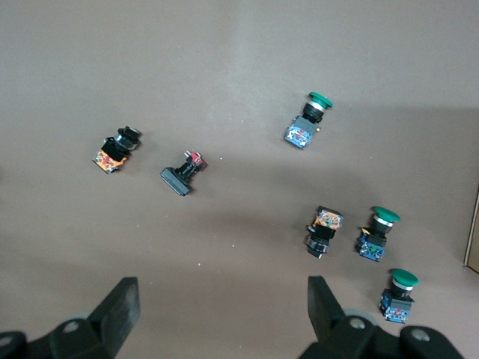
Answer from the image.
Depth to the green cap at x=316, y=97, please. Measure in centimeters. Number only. 40.3
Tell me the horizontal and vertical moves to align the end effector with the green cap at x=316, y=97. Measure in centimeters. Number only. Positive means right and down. 11.9, -14.7
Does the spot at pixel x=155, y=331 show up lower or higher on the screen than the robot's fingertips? lower
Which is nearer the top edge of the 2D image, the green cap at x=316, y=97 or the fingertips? the green cap at x=316, y=97
